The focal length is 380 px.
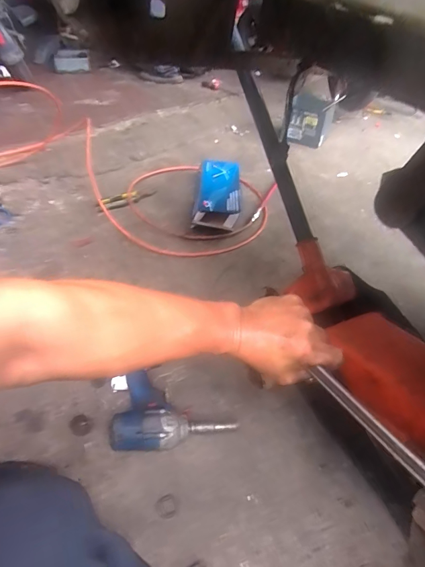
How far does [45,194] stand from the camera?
1200 mm

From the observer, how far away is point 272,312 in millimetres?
390

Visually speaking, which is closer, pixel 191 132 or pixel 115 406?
pixel 115 406

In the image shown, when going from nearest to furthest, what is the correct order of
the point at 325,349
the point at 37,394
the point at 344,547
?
the point at 325,349, the point at 344,547, the point at 37,394

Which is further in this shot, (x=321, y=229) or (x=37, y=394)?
(x=321, y=229)

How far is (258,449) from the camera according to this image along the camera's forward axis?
64.6cm

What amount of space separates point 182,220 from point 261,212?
0.247 metres

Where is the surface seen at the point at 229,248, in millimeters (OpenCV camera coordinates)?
(46, -96, 1050)

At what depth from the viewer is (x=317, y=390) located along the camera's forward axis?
71.5cm

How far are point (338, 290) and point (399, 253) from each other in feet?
1.739

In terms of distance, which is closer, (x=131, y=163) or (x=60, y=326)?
(x=60, y=326)

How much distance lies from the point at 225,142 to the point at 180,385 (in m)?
1.162

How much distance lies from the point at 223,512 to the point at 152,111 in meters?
1.609

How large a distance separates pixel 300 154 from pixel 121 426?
1259mm

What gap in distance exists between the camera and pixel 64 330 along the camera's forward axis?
26.2cm

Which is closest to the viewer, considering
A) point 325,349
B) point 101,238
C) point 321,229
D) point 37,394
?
point 325,349

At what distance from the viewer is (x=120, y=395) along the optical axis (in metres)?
0.701

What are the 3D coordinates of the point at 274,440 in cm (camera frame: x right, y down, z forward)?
(10.7, 26.7, 65.9)

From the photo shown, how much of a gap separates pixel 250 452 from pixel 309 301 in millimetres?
278

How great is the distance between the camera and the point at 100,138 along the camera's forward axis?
4.630 feet

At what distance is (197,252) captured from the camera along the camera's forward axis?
1025 millimetres

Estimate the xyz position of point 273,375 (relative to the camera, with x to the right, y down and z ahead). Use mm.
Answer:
(61, 91, 384)

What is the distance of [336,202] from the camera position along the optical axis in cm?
127.2
